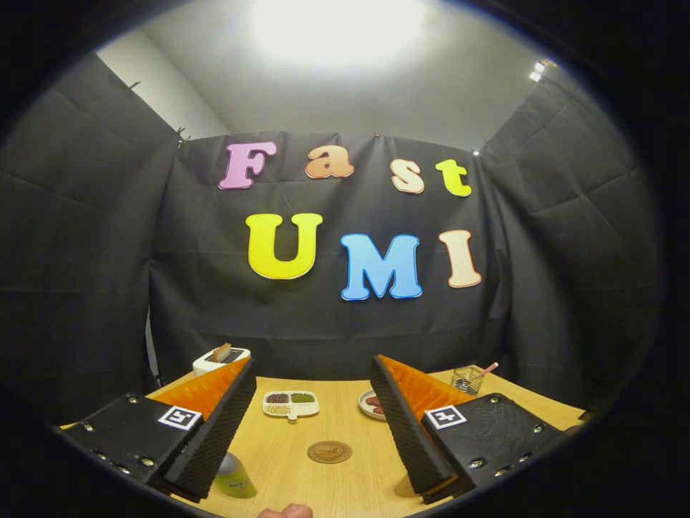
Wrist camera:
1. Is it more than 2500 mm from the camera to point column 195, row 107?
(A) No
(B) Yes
A
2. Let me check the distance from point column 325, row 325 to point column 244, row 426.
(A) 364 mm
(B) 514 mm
B
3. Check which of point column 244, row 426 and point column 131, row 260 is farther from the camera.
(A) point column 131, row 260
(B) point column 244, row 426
A
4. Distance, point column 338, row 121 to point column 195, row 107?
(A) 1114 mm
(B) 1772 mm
A
